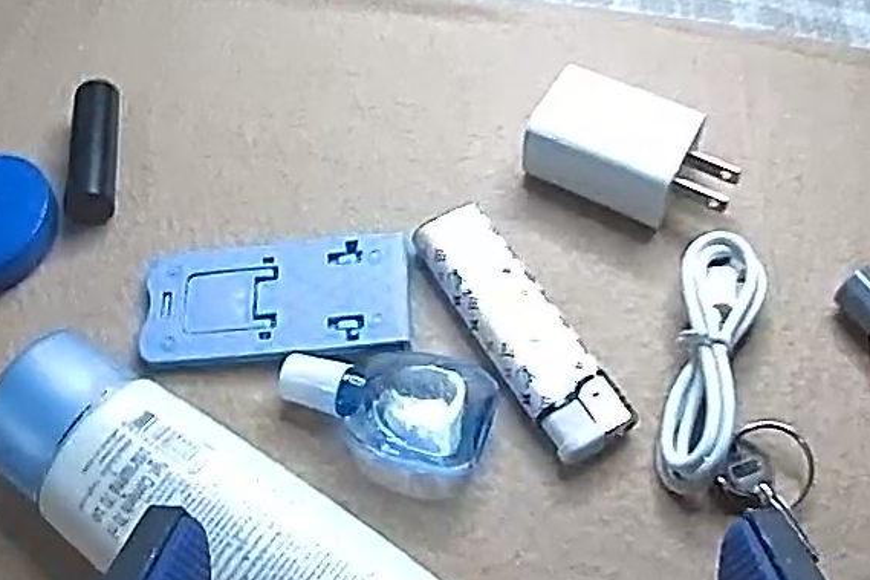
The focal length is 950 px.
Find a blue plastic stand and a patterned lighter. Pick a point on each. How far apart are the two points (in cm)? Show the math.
Blue plastic stand: at (277, 302), depth ~ 26.1 cm
Patterned lighter: at (526, 332), depth ~ 25.0 cm
Offset across the image ~ 6.9 cm
Depth offset = 26.1 - 25.0 = 1.1 cm
Total distance = sqrt(offset across the image**2 + depth offset**2) = sqrt(6.9**2 + 1.1**2) = 7.0 cm
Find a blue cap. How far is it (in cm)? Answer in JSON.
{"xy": [46, 410], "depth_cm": 21.4}
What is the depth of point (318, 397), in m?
0.240
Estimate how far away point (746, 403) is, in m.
0.249
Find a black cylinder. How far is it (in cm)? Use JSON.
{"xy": [94, 149], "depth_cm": 28.5}
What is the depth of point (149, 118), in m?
0.310
